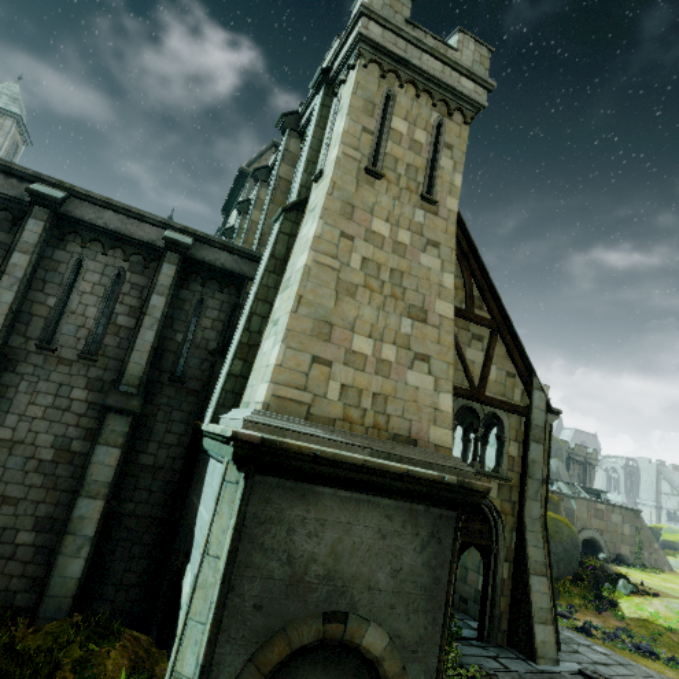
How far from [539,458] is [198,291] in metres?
11.4

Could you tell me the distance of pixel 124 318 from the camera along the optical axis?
11477mm

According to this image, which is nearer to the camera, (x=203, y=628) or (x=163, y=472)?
(x=203, y=628)

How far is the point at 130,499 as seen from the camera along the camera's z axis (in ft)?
35.5

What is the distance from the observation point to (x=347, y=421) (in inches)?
341

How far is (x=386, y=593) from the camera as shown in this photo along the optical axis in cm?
803

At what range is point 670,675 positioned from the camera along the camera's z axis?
17132 mm

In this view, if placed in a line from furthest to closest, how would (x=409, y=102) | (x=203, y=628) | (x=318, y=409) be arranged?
(x=409, y=102)
(x=318, y=409)
(x=203, y=628)

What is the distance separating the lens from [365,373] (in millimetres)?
9058

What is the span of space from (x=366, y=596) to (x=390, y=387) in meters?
3.78

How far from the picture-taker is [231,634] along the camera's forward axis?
685cm

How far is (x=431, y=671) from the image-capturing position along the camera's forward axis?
819 cm

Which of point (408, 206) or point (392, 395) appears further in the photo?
point (408, 206)

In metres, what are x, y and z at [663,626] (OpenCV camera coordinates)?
(15.66, 13.81, 22.36)

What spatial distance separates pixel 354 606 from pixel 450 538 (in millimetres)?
2271

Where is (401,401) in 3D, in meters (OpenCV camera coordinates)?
(1.29, 1.27, 9.29)

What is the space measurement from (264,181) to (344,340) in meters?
11.2

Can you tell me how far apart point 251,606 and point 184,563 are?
8.36 feet

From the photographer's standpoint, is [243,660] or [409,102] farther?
[409,102]

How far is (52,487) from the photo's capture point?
33.3ft

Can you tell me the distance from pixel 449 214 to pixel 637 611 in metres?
24.5

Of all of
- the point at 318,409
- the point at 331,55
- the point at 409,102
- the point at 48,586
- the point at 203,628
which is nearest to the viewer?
the point at 203,628

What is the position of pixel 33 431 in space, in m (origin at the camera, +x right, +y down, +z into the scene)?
(-7.21, 2.15, 10.22)
